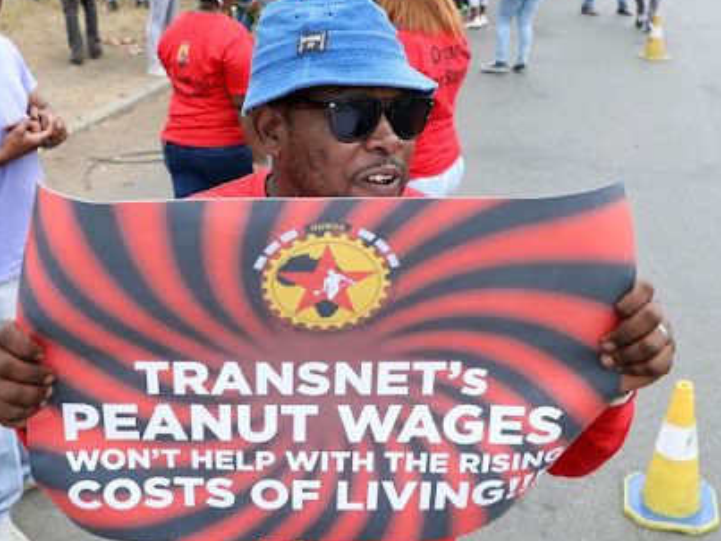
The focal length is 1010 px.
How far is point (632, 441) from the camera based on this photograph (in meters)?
4.19

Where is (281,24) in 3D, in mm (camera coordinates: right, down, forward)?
(-137, -429, 1752)

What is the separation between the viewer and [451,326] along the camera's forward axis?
5.11 feet

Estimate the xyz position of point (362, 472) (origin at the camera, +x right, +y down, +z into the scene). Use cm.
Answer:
(0, 32, 164)

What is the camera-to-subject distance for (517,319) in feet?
5.11

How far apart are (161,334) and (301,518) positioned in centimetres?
37

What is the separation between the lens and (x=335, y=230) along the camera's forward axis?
1.48m

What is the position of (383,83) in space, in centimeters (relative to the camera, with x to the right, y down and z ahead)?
(4, -31, 168)

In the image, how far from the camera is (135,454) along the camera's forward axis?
164 centimetres

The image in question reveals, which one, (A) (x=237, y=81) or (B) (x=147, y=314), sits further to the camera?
(A) (x=237, y=81)

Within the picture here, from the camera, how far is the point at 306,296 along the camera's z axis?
1.52m

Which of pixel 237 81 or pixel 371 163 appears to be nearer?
pixel 371 163

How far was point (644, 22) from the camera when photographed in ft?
43.1

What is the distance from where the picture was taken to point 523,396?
5.27 ft

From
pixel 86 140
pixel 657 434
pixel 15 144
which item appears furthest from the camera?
pixel 86 140

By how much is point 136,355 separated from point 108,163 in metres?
6.35

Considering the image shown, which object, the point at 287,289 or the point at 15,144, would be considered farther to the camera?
the point at 15,144

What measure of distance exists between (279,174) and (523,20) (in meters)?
9.46

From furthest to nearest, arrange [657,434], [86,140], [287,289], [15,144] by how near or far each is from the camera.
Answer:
1. [86,140]
2. [657,434]
3. [15,144]
4. [287,289]

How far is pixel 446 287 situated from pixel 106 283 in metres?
0.51

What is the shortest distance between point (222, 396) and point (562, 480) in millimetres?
2593

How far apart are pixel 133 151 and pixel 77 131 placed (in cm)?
63

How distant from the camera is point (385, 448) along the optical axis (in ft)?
5.37
